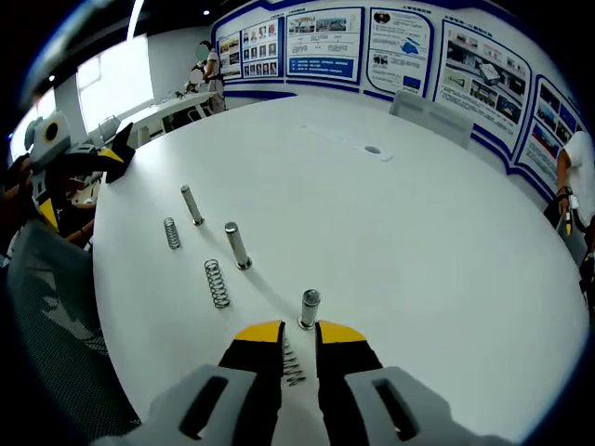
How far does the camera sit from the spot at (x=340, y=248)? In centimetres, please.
22.1

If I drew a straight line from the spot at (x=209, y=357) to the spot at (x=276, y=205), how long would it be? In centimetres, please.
20.5

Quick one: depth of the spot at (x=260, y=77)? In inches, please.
98.3

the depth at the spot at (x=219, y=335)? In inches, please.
5.8

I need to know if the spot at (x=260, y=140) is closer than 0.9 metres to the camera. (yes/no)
Yes.

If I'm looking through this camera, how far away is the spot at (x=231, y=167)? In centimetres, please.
34.6

